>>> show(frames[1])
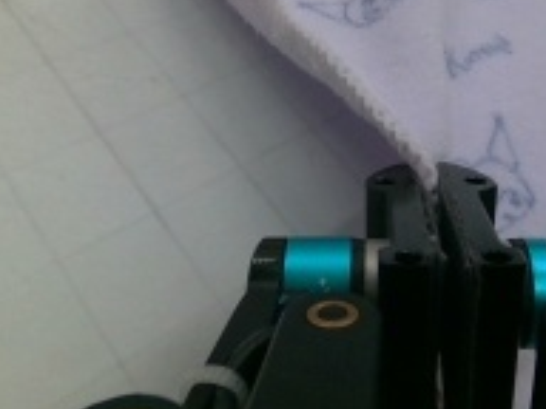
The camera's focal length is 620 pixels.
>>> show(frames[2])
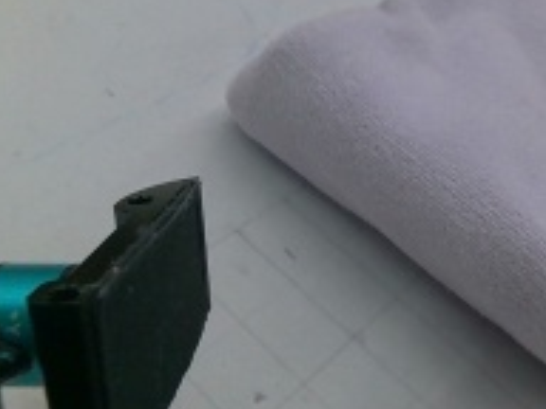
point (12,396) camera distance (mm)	148
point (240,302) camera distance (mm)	174
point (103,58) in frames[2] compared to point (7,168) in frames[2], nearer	point (7,168) in frames[2]
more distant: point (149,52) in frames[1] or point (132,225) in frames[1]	point (149,52) in frames[1]
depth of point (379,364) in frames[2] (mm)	165
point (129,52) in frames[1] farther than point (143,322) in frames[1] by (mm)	36
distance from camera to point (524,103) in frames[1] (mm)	137
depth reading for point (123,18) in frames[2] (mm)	251
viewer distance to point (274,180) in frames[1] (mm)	135
